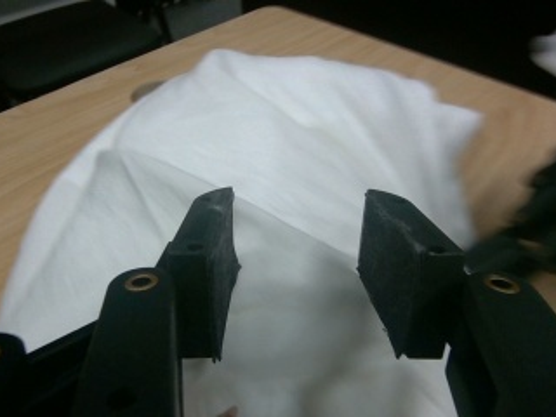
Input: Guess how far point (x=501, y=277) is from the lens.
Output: 7.2 cm, roughly.
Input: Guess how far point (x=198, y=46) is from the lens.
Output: 44.6 cm, roughly.
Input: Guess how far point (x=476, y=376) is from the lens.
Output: 6.2 cm, roughly.
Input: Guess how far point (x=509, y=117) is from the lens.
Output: 33.0 cm, roughly.
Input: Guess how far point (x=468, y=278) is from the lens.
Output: 7.2 cm, roughly.
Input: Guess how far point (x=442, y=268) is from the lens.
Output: 7.4 cm, roughly.
